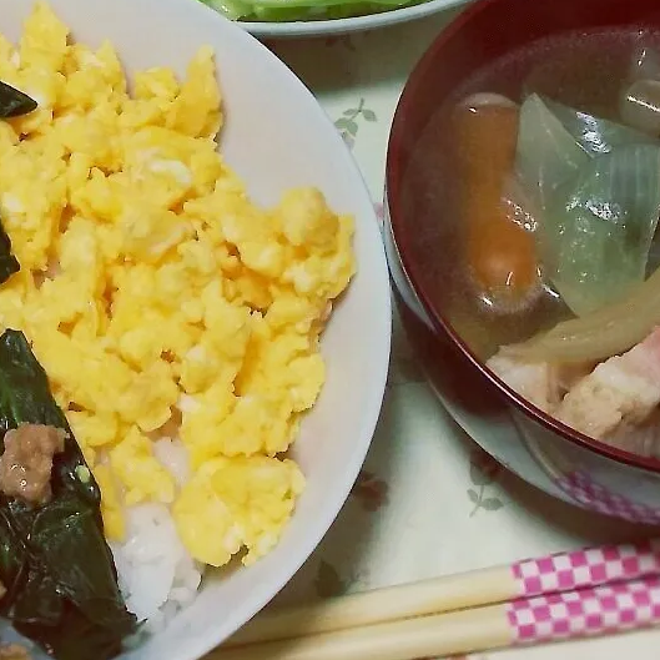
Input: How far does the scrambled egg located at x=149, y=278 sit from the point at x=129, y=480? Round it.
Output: Estimated: 4 cm.
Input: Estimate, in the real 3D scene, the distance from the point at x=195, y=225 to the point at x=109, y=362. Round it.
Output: It's about 4 cm.
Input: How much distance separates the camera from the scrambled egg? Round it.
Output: It's 35 cm away.
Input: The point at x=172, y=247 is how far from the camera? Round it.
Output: 36 cm, roughly.
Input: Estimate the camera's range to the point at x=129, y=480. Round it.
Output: 35 cm or so.
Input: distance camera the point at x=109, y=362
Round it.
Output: The depth is 35 cm.
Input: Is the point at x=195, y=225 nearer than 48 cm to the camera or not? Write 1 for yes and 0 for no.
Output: 1
